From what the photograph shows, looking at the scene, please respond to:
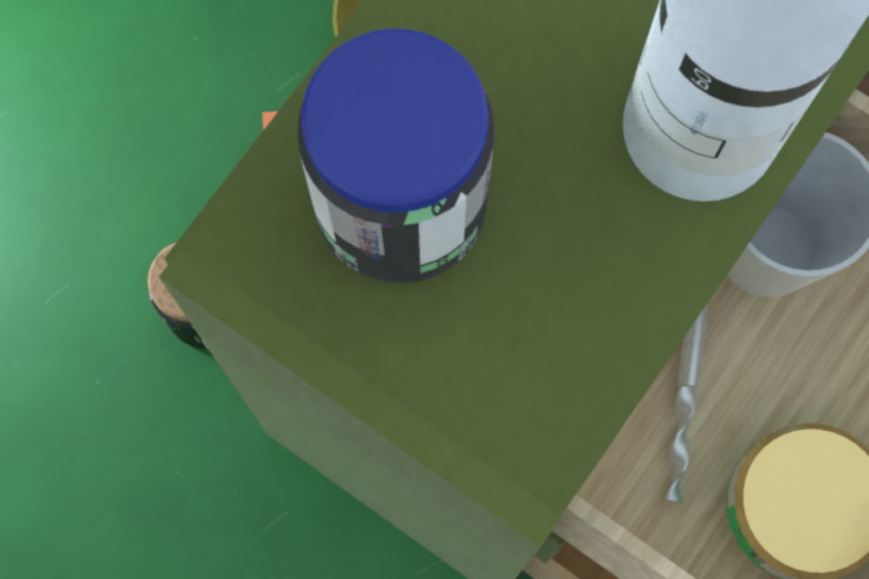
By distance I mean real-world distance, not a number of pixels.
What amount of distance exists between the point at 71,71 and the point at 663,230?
714 mm

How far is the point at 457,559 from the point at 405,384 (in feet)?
1.340

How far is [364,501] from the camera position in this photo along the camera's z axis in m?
1.230

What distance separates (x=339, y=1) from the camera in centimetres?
129.6

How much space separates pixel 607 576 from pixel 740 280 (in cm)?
38.2

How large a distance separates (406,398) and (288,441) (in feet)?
1.480

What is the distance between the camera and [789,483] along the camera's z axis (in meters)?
0.871

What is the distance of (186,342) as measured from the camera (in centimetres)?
126.6

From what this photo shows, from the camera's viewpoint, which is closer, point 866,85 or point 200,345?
point 200,345

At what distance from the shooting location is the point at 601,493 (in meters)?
0.905

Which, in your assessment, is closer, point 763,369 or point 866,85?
point 763,369

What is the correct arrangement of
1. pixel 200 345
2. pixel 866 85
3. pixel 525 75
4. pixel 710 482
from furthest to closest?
1. pixel 866 85
2. pixel 200 345
3. pixel 710 482
4. pixel 525 75

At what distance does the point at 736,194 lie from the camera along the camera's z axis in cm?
77.6

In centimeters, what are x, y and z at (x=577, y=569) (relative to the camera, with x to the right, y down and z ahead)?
(10.8, 21.2, 122.2)

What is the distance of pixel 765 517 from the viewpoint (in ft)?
2.845

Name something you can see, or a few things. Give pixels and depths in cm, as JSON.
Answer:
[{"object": "cup", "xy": [810, 224], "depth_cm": 92.9}]

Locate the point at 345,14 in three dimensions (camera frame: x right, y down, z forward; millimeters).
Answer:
(-72, -224, 1314)

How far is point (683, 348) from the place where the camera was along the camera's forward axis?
91.5cm
